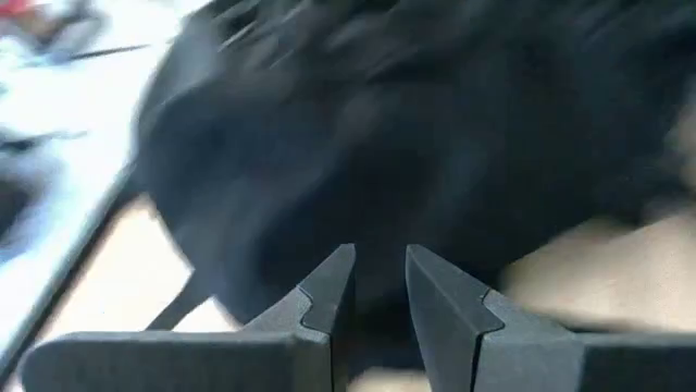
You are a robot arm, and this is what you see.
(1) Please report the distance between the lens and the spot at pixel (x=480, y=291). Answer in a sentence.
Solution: It's roughly 7.4 cm from the lens.
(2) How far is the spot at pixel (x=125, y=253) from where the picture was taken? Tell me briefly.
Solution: 36.2 cm.
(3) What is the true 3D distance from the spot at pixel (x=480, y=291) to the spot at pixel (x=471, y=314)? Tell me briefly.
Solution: Around 0.9 cm.
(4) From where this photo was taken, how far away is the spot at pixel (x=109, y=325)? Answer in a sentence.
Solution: It's roughly 32.1 cm from the lens.
